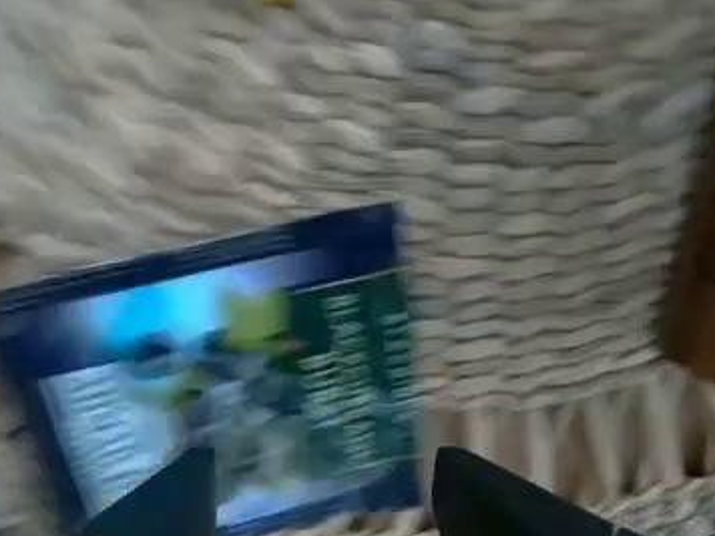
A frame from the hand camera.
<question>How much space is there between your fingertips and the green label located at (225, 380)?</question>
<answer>Around 3.0 centimetres.</answer>
